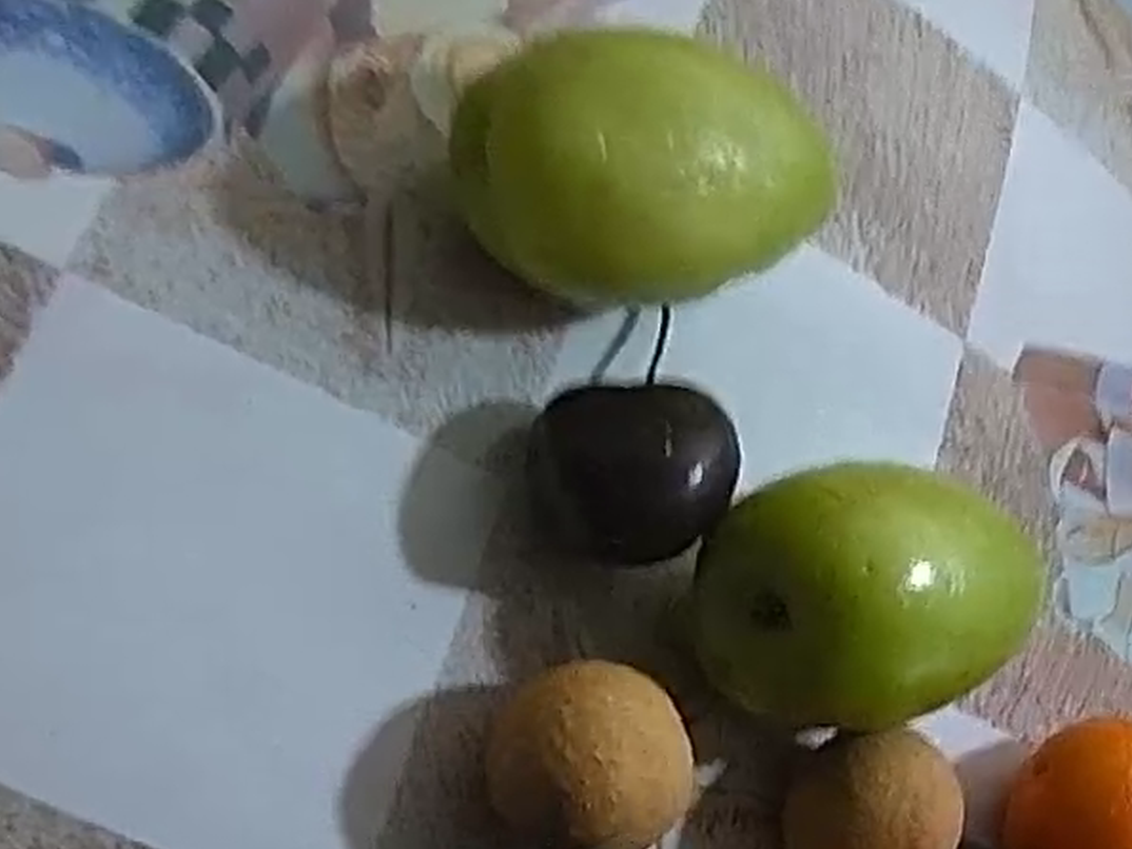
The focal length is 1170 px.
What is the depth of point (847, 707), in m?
0.147
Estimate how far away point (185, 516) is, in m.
0.139
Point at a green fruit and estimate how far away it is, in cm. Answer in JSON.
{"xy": [855, 592], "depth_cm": 14.0}
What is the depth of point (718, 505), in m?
0.149
